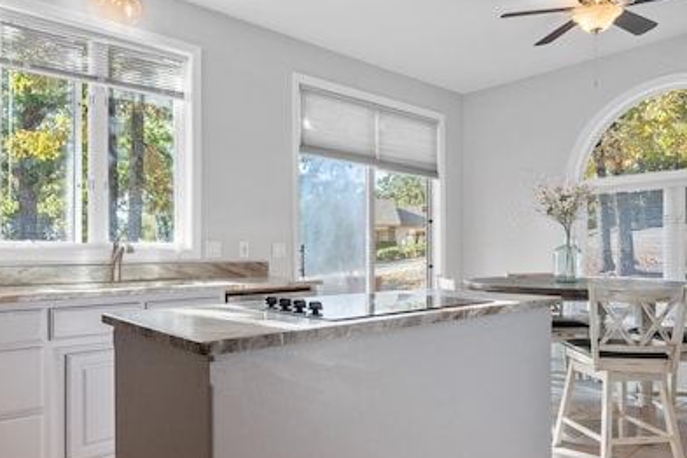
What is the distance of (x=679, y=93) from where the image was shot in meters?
4.14

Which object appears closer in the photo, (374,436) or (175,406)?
(175,406)

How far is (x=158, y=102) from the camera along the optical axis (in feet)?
11.0

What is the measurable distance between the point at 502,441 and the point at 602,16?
2490 millimetres

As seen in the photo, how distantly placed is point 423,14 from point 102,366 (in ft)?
9.54

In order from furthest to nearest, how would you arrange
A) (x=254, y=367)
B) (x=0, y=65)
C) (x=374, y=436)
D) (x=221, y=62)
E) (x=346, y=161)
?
1. (x=346, y=161)
2. (x=221, y=62)
3. (x=0, y=65)
4. (x=374, y=436)
5. (x=254, y=367)

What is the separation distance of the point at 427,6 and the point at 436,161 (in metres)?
1.83

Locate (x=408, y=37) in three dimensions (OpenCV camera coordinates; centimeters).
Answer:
(46, -138, 407)

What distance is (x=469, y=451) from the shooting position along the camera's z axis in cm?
172

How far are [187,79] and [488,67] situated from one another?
2.56 metres

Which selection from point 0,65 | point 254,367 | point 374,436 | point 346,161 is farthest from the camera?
point 346,161

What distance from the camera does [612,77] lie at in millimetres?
4409

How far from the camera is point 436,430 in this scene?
1.61 metres

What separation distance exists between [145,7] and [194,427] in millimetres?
2857

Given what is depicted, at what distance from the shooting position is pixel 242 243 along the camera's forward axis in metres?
3.62

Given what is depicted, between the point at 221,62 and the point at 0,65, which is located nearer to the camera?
the point at 0,65

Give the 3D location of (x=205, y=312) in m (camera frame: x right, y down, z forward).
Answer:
(-0.40, 0.24, 1.52)

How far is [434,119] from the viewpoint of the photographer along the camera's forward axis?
5164 mm

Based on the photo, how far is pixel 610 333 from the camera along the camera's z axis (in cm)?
273

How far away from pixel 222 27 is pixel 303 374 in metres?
2.98

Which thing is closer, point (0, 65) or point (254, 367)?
point (254, 367)

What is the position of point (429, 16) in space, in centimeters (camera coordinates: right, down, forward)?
(56, -140, 372)

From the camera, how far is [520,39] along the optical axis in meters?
4.11
